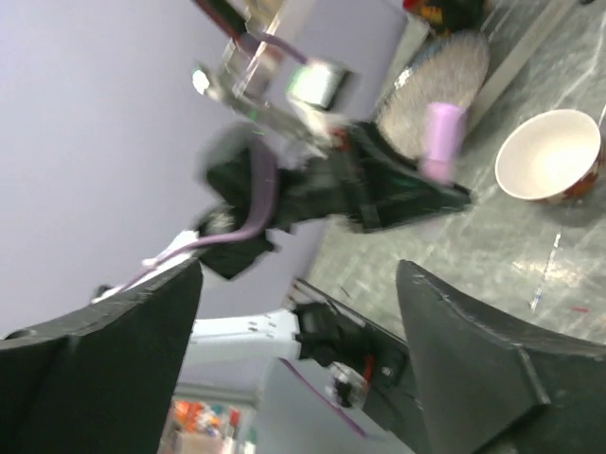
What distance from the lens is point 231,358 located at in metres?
0.529

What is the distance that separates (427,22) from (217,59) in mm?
409

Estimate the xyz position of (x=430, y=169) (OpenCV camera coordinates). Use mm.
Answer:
(102, -47, 315)

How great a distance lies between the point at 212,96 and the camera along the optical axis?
489 mm

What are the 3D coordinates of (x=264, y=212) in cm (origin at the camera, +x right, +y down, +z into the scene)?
(-4.5, -1.2, 37.0)

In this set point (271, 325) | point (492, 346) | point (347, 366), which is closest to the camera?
point (492, 346)

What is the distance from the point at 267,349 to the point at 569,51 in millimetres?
609

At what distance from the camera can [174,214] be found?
2.486 feet

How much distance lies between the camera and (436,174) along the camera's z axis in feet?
1.030

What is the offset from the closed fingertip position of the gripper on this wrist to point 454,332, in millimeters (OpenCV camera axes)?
(40, 8, -59)

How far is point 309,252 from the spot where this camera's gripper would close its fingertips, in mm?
762

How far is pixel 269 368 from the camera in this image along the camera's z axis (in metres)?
0.868

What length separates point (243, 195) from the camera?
14.11 inches

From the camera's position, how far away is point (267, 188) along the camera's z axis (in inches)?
13.89

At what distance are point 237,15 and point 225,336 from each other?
0.423 meters

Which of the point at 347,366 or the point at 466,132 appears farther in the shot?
the point at 347,366

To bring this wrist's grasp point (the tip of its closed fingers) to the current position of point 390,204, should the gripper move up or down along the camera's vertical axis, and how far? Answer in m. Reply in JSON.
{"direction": "up", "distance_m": 0.036}

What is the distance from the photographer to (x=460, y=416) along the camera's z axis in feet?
0.285

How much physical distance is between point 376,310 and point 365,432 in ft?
0.635

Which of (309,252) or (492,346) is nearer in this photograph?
(492,346)

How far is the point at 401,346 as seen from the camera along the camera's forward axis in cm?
58.1

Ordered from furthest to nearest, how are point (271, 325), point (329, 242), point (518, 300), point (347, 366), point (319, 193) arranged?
1. point (329, 242)
2. point (347, 366)
3. point (271, 325)
4. point (518, 300)
5. point (319, 193)

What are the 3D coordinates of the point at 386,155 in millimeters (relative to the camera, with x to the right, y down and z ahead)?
(66, -60, 320)

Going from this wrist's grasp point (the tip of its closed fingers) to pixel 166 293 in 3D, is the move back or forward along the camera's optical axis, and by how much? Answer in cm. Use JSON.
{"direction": "back", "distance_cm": 3.2}

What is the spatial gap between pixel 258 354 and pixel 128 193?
1.343 feet

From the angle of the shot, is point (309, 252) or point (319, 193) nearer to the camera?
point (319, 193)

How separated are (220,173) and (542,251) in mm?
399
